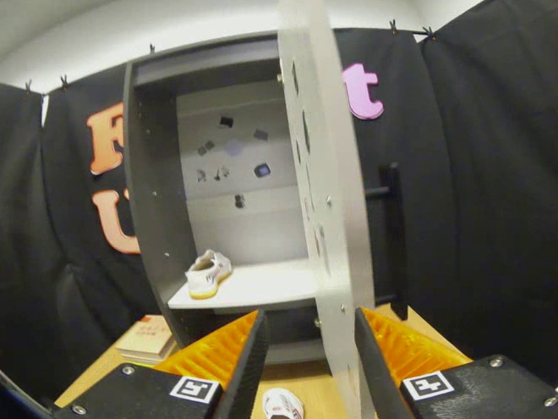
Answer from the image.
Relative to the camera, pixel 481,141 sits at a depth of 0.914 meters.
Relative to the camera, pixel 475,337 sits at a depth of 0.977 meters.
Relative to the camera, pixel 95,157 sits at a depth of 0.942 meters.
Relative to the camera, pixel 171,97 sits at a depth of 0.721 meters.
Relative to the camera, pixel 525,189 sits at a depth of 0.740 meters.
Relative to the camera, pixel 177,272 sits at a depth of 0.629 meters.
